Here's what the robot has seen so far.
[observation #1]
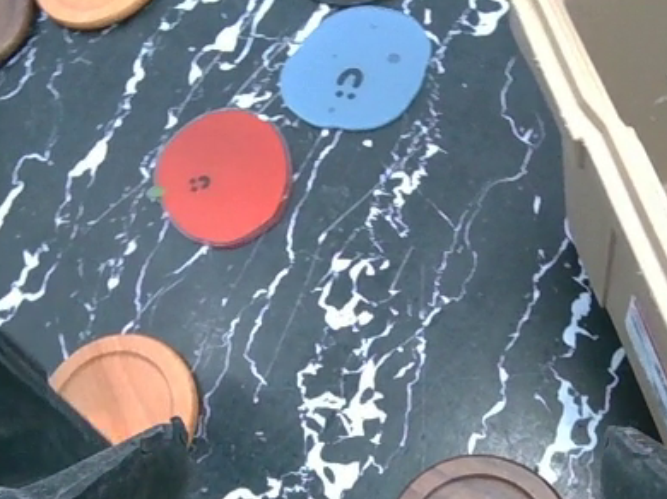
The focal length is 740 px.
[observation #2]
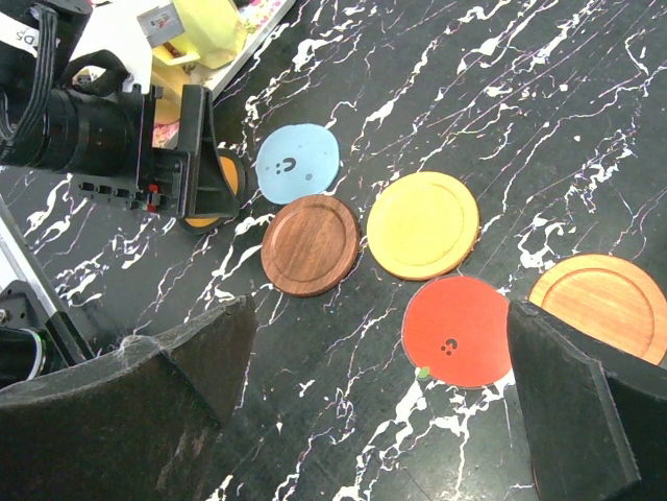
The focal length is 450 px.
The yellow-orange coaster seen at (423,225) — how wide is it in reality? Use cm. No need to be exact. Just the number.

9

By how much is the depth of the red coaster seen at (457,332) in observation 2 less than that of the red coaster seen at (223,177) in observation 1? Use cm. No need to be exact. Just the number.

10

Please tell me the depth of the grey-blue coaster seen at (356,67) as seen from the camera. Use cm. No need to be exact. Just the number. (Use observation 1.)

43

